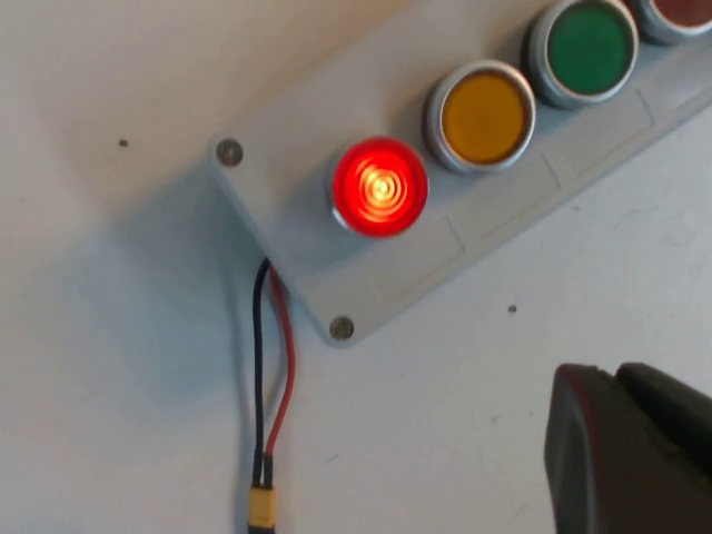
What's the camera depth reading for the spot at <369, 229>? Tell me briefly.
It's roughly 17.5 centimeters from the lens.

Depth order question: does the spot at <412, 458> come after the spot at <369, 257> going away from the camera? Return a boolean.
True

Taking depth into account, what's the distance between the spot at <152, 228> and the spot at <369, 229>? Tell me briefly.
About 10.9 centimeters apart.

What's the camera's distance to the spot at <250, 433>? Tell me briefly.
Estimated at 26.5 centimeters.

Any idea how far the spot at <581, 199> is from the spot at <369, 257>? Tell me briefly.
My estimate is 11.6 centimeters.

What's the range from the camera to the spot at <152, 228>? Tell me briefly.
Depth: 25.0 centimeters.

